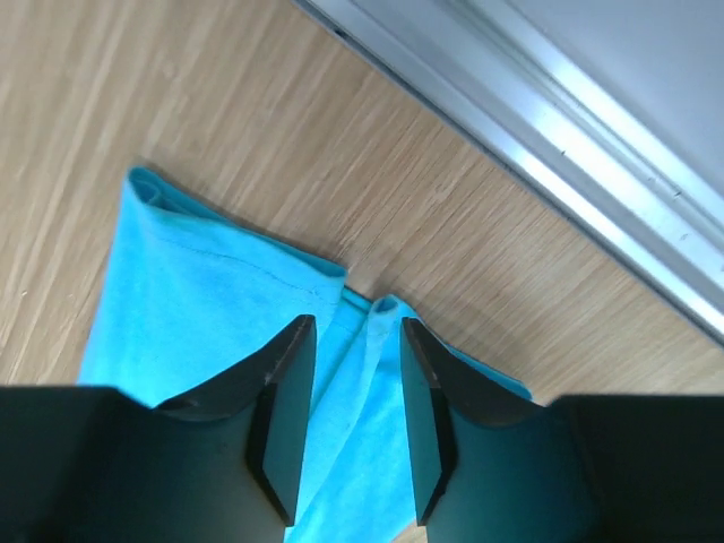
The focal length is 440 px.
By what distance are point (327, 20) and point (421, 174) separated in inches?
2.58

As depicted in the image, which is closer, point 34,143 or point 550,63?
point 550,63

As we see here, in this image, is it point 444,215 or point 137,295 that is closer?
point 444,215

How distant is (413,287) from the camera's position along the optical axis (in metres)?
0.198

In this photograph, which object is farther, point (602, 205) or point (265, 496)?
point (602, 205)

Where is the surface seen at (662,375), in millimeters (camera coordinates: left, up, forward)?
(-137, -48, 202)

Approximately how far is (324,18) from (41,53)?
11.5cm

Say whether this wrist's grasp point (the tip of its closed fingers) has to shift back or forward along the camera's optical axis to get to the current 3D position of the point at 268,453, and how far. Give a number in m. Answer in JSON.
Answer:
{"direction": "back", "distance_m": 0.069}

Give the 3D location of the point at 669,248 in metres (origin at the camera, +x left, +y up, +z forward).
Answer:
(-0.125, 0.009, 0.180)

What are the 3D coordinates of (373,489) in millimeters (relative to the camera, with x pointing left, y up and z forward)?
(-6, -126, 254)

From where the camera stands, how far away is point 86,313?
0.750 ft

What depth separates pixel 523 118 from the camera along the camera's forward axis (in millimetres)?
166

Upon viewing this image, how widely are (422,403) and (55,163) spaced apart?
19.4cm

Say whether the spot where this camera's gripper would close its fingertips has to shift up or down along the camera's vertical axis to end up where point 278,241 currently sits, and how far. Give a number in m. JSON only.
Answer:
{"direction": "up", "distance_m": 0.031}

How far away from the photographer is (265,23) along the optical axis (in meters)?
0.160

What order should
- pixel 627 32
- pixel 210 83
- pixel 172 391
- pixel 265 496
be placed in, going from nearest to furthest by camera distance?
pixel 265 496, pixel 627 32, pixel 210 83, pixel 172 391

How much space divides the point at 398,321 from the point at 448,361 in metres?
0.098

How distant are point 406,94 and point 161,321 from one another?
15.9cm

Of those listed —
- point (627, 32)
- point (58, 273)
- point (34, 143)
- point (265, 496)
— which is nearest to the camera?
point (265, 496)

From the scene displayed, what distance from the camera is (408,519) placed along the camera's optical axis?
0.842 ft

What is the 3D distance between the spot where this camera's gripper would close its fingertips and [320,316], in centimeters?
5.6

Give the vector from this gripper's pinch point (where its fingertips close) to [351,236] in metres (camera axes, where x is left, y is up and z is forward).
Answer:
(0.003, 0.033, 0.042)

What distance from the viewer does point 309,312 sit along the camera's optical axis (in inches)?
7.99

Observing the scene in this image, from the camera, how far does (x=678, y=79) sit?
0.507 ft

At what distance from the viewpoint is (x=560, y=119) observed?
165mm

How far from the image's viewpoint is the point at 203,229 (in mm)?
189

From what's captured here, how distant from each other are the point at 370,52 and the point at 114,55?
0.329ft
